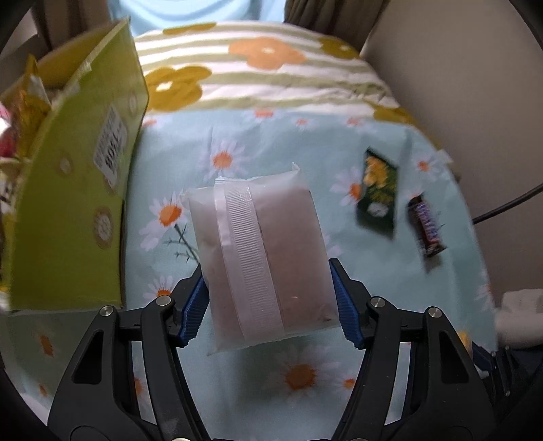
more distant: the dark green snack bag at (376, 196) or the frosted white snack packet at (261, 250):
The dark green snack bag.
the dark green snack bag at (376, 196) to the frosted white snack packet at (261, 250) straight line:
17.0 cm.
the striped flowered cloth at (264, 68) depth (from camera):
61.5 cm.
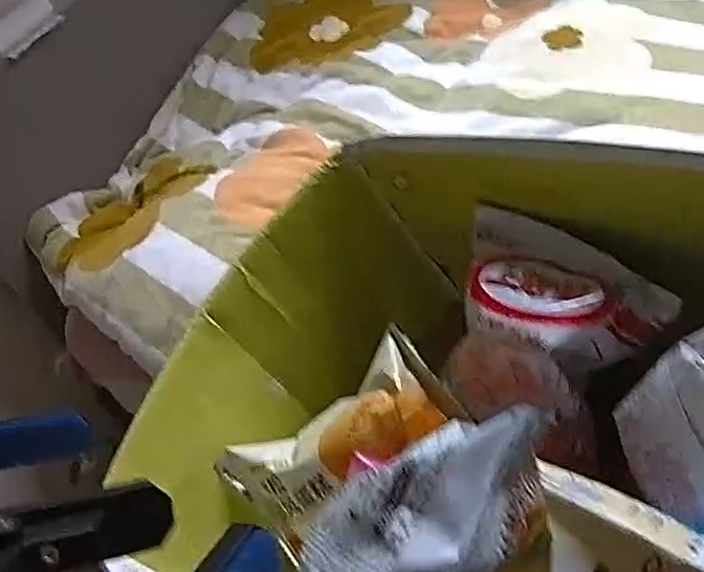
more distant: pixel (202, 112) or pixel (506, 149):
Pixel (202, 112).
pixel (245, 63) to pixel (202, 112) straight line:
13.5 cm.
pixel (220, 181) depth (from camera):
91.2 cm.
